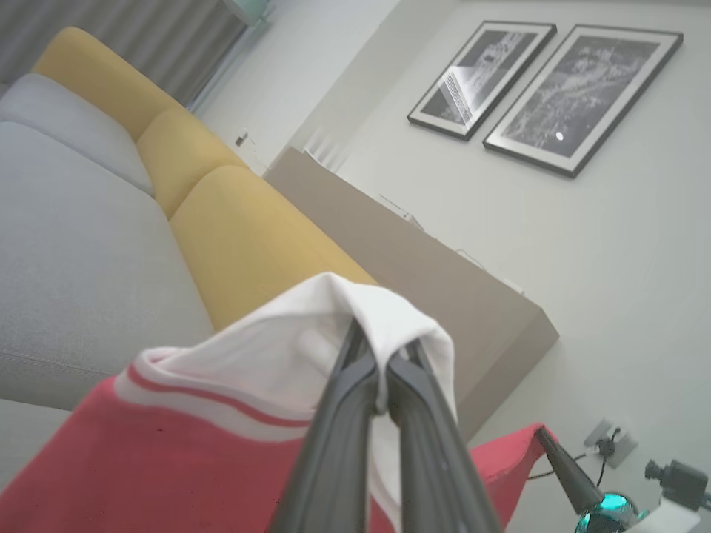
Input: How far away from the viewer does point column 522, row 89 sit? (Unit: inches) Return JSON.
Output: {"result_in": 57.9}
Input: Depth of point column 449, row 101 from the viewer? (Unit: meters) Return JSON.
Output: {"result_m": 1.694}
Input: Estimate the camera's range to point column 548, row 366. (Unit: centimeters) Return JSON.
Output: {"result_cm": 99.2}
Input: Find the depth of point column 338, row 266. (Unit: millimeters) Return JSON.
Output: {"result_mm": 882}
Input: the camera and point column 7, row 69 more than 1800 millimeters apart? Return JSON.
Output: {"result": true}
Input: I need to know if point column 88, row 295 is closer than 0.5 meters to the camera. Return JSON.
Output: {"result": false}
